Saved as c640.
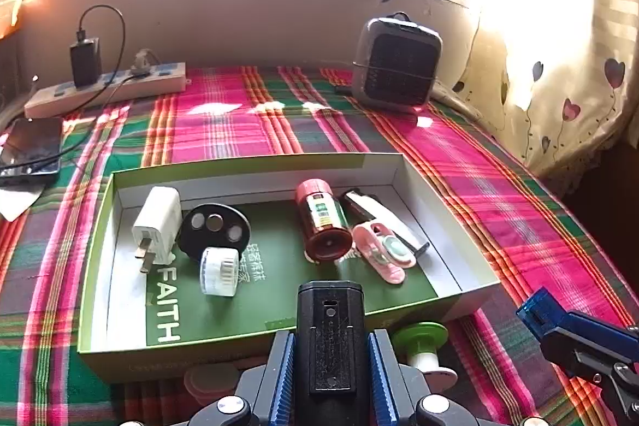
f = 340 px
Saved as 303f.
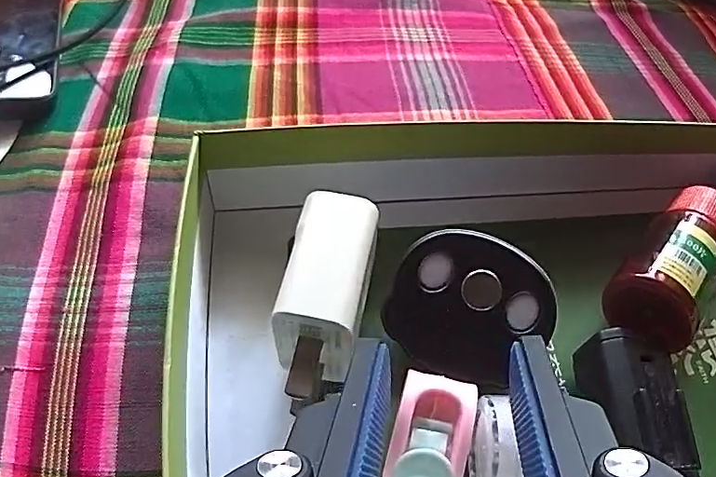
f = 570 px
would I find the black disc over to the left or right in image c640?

left

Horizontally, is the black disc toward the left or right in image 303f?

right

